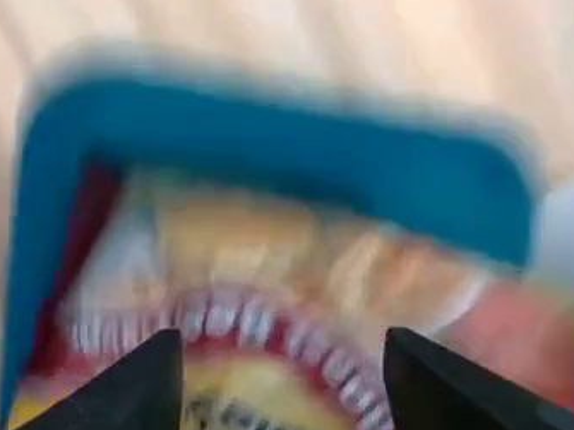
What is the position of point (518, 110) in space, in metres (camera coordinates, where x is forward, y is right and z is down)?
(0.235, 0.092, -0.042)

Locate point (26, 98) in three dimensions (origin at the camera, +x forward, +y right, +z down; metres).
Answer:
(0.175, -0.084, -0.038)

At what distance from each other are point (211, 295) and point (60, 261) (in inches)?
1.72

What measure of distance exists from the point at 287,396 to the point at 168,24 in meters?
0.134

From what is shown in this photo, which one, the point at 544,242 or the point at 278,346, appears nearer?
the point at 278,346

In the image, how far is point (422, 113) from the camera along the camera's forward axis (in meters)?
0.221

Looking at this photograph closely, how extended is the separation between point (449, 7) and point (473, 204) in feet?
0.343

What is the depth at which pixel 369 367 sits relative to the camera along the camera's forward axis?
12.0 centimetres

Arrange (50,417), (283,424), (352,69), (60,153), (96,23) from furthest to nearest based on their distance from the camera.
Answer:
1. (352,69)
2. (96,23)
3. (60,153)
4. (283,424)
5. (50,417)

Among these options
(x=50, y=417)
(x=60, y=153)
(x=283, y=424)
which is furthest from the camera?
(x=60, y=153)

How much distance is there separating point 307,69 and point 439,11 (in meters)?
0.060

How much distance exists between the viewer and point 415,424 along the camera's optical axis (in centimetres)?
9.2

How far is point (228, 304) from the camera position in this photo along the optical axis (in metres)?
0.120

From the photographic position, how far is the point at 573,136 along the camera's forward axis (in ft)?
0.799

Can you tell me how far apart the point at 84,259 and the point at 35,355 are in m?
0.026

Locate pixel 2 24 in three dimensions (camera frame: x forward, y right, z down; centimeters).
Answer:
(17.3, -9.1, -6.1)

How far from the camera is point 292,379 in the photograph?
0.376 ft

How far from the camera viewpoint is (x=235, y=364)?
115 mm

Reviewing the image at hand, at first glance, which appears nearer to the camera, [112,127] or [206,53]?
[112,127]

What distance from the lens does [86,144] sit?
144 mm

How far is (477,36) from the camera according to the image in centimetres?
22.9

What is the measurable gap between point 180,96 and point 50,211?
0.045 meters
